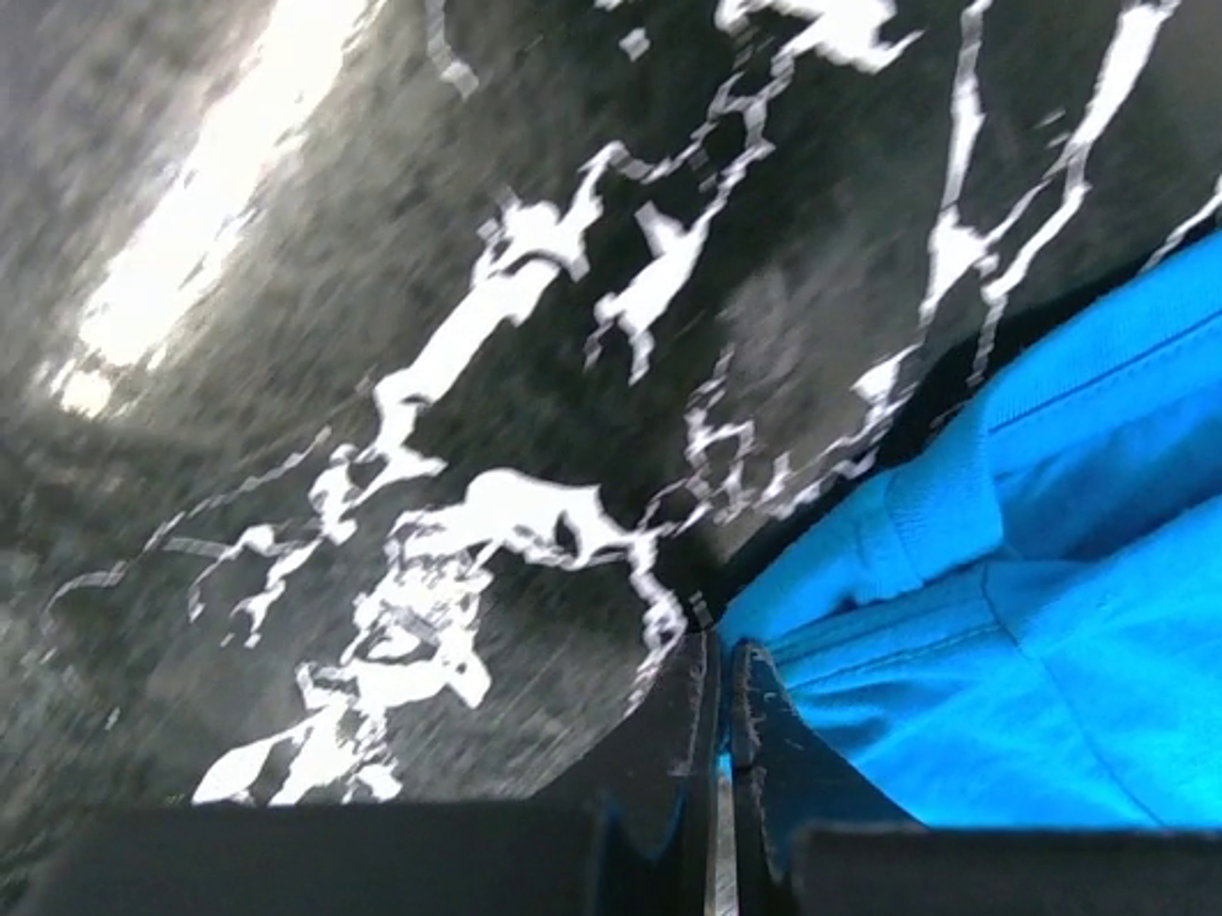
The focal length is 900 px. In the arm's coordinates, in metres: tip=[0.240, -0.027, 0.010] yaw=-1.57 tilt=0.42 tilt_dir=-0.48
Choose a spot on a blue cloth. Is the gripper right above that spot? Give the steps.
Blue cloth: at (1163, 590)
Where the gripper would land: (724, 657)
Offset right in the image ≈ 0.083 m
Offset up in the image ≈ 0.005 m
Image right, in the arm's axes = (cos(yaw), sin(yaw)) = (cos(-1.57), sin(-1.57)) = (0.001, -1.000)
Image up, in the arm's axes = (-sin(yaw), cos(yaw)) = (1.000, 0.001)
Move = offset right · image right + offset up · image up = 0.083 · (0.001, -1.000) + 0.005 · (1.000, 0.001) = (0.005, -0.083) m
Target = tip + move = (0.240, -0.027) + (0.005, -0.083) = (0.245, -0.110) m
Length of the move = √(0.005² + (-0.083)²) = 0.083 m
Lined up (within 0.02 m)? 0.083 ≥ 0.02, so no
